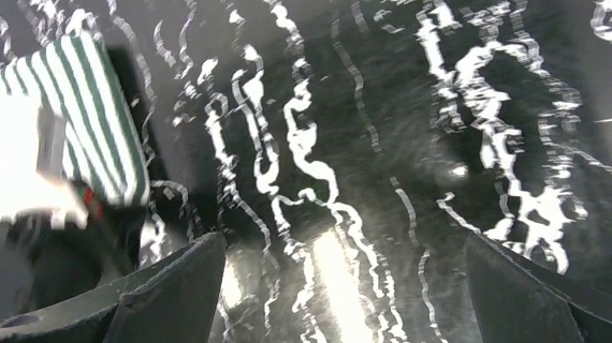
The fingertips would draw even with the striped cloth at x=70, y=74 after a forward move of 0.249 m.
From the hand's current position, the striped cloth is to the left.
